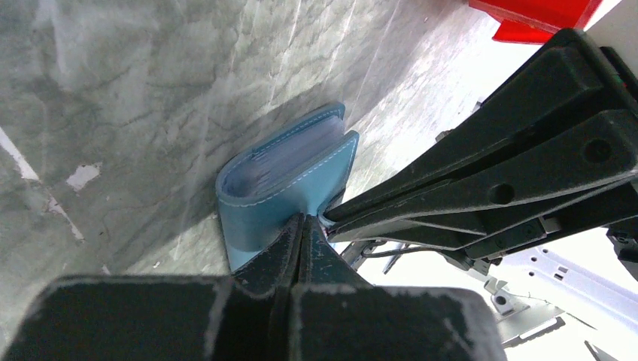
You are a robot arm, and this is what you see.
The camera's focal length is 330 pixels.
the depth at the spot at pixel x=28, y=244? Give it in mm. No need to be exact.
around 82mm
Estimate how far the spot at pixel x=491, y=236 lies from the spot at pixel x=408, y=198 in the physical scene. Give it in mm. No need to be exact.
around 58mm
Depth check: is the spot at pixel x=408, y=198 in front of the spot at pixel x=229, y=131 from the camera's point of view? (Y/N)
N
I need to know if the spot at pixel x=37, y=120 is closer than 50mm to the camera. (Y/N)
N
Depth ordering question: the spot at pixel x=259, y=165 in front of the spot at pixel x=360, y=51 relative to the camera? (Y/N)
Y
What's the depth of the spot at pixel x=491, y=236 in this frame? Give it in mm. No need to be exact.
around 168mm
